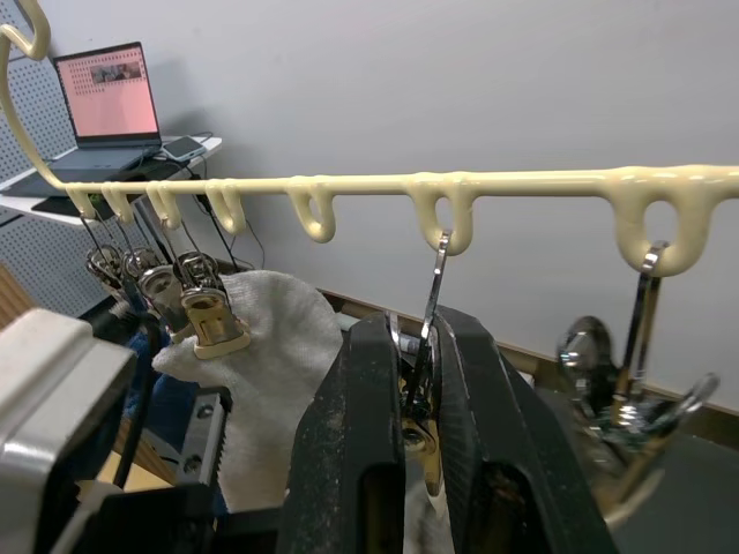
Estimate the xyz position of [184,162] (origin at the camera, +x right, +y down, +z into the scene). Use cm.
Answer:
(-40.7, -23.9, 97.8)

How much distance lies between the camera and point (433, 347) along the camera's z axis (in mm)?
100

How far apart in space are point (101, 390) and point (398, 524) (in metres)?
0.072

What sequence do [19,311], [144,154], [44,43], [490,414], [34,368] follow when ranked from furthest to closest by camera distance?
1. [144,154]
2. [19,311]
3. [44,43]
4. [34,368]
5. [490,414]

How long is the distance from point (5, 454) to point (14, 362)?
0.017 metres

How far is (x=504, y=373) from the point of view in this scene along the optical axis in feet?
0.240

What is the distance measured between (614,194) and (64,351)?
116 millimetres

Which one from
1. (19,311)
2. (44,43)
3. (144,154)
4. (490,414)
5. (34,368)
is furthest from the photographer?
(144,154)

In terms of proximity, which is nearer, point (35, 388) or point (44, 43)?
point (35, 388)

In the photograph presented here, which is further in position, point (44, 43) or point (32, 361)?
point (44, 43)

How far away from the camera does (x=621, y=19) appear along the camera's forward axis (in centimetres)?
64.4

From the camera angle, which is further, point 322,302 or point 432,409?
point 322,302

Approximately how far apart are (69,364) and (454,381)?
0.260 ft

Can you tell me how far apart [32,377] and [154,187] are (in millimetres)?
69

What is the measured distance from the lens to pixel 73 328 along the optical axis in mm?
97

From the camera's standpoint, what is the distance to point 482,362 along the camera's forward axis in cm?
7.5

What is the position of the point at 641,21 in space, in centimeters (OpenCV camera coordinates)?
(38.0, -35.4, 63.5)

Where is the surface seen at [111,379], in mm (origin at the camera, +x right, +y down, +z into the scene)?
(-58, 24, 100)

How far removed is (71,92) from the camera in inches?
44.54

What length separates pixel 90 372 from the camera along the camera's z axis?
0.096 metres

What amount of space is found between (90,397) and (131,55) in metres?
1.165

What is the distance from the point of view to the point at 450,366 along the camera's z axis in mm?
79

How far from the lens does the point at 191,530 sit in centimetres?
11.1
